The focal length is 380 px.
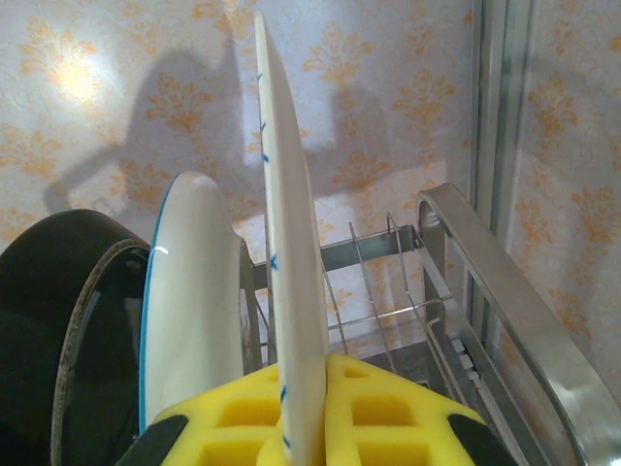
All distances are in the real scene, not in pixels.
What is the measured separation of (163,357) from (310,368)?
0.063 m

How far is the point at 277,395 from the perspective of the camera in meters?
0.070

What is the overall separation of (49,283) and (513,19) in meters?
0.352

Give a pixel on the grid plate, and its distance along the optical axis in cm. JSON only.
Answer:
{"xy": [286, 194], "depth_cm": 6.7}

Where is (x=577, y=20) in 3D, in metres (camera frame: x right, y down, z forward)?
(0.177, -0.141, 0.253)

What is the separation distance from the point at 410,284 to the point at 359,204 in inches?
6.39

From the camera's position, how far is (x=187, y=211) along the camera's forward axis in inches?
5.56

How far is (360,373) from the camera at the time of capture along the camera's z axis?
8.0cm

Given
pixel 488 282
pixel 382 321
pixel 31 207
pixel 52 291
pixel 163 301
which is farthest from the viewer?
pixel 382 321

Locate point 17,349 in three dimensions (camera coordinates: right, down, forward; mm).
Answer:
(-98, 40, 124)

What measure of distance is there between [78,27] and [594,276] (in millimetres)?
456

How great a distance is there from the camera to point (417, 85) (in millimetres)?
348

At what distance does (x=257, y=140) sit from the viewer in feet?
1.182

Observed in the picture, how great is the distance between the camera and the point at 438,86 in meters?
0.351

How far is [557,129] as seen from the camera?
305mm

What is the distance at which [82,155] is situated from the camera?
344 mm

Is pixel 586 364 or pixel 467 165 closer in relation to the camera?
pixel 586 364

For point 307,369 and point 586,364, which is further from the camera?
point 586,364
